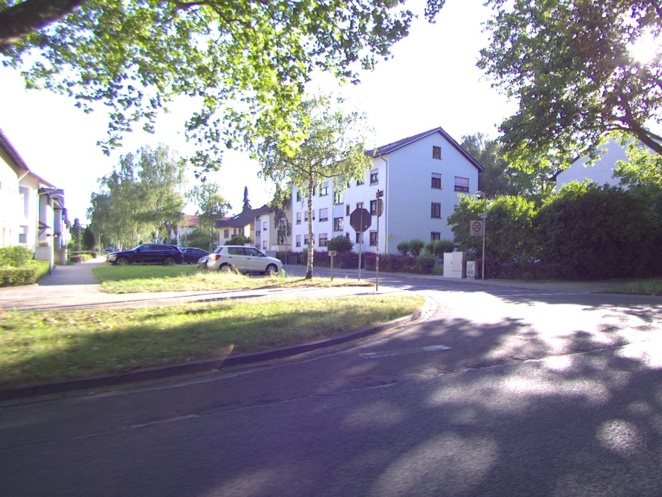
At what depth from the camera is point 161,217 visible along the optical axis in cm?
4897

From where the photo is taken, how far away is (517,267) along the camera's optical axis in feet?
69.3

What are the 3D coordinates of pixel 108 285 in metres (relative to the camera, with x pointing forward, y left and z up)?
(13.72, 6.91, -1.13)

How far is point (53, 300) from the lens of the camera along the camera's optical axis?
422 inches

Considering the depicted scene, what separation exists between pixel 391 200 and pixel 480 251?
12.7 metres

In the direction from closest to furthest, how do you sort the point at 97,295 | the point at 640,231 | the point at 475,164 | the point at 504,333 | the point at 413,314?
the point at 504,333 → the point at 413,314 → the point at 97,295 → the point at 640,231 → the point at 475,164

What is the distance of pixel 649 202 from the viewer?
2509 cm

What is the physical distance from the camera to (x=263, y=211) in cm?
6416

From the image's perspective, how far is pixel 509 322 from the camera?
27.0 ft

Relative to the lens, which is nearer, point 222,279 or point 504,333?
point 504,333

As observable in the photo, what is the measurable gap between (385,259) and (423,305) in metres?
19.9

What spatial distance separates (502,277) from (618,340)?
50.1 ft

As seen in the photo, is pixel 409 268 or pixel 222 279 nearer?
pixel 222 279

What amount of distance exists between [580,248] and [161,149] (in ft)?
154

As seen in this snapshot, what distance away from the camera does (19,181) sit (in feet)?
109

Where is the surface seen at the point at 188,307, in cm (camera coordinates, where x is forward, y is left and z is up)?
(911, 298, -119)

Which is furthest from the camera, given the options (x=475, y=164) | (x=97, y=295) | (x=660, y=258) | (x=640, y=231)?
(x=475, y=164)

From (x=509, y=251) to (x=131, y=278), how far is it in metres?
21.0

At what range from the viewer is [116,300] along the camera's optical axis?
10647 mm

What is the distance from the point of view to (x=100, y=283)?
14817 mm

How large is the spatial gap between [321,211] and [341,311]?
135ft

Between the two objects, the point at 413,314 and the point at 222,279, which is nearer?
the point at 413,314

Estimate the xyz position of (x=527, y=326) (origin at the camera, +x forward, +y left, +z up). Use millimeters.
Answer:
(7805, -3800, -1449)
